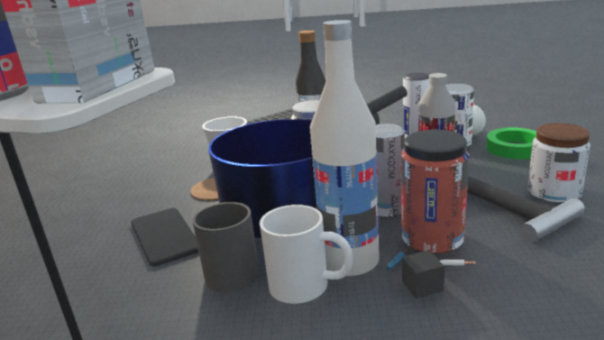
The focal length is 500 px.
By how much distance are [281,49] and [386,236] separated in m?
1.551

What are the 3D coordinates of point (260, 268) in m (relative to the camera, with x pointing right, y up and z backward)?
(-0.053, -0.128, -0.657)

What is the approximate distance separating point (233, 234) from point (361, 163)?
0.559ft

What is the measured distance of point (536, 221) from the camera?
64.7cm

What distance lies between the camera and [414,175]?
0.612 m

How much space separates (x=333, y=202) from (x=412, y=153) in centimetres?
11.7

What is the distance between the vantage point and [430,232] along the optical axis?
63.0cm

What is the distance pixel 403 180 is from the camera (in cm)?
63.8

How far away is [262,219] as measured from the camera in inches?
23.10

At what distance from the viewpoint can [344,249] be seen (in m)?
0.562

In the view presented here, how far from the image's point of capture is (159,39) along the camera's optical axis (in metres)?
2.613

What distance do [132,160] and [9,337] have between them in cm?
52.4

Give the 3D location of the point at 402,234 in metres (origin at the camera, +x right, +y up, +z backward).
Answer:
(0.138, -0.088, -0.676)

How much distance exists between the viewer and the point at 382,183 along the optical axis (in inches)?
28.34

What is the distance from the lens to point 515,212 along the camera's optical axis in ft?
2.348

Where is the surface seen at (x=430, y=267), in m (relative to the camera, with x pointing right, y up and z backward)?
(0.147, -0.111, -0.560)

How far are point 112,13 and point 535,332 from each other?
1.577 feet

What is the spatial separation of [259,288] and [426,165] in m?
0.254
